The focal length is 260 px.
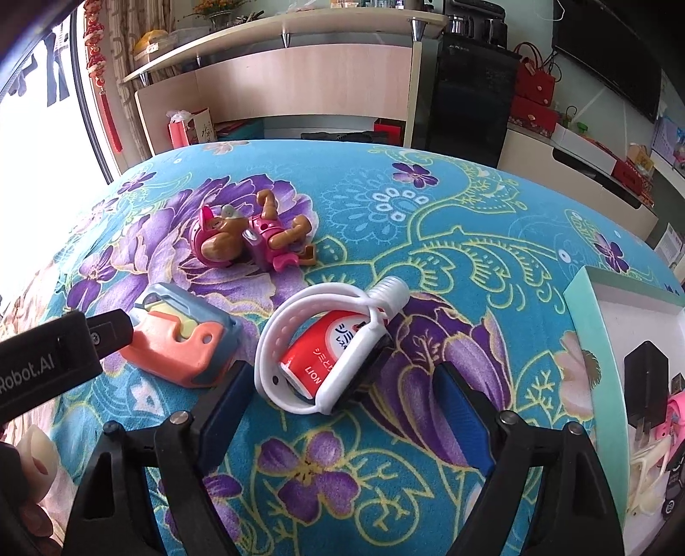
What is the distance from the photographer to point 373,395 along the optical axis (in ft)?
0.37

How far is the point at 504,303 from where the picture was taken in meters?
0.14

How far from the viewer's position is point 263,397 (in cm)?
10.5

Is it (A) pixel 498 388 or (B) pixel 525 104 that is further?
(B) pixel 525 104

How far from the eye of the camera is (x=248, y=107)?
3.656ft

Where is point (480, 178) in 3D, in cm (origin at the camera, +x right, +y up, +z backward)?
(14.4, 12.0, -22.5)

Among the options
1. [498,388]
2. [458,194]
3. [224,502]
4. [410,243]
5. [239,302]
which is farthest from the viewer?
[458,194]

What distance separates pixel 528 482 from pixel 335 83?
1.41 metres

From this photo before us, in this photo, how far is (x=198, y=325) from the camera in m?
0.11

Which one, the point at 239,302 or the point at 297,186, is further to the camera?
the point at 297,186

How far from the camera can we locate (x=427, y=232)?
0.18 meters

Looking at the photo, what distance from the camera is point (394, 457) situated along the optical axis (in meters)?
0.09

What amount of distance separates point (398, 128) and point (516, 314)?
50.76 inches

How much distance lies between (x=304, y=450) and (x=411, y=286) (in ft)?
0.34

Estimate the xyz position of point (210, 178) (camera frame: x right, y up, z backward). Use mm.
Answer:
(-142, 126, -241)

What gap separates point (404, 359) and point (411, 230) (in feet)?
0.31

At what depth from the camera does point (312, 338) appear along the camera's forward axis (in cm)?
10.9
